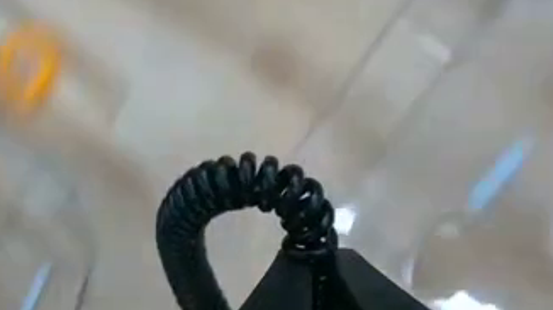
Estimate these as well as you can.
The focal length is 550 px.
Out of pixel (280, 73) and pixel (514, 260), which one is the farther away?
Looking at pixel (280, 73) and pixel (514, 260), the one further back is pixel (280, 73).
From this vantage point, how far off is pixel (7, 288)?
In this image, the depth of pixel (7, 288) is roughly 404 mm.
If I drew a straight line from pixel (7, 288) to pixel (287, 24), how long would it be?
In the real scene, pixel (7, 288) and pixel (287, 24) are separated by 280 mm, point to point.
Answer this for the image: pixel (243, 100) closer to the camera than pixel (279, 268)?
Nope
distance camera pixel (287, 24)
Pixel (287, 24) has a depth from the camera of 340 mm.
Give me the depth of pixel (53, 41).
In this image, the depth of pixel (53, 41) is roughly 413 mm.
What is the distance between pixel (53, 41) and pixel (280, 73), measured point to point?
The distance separating pixel (53, 41) and pixel (280, 73) is roughly 187 mm.
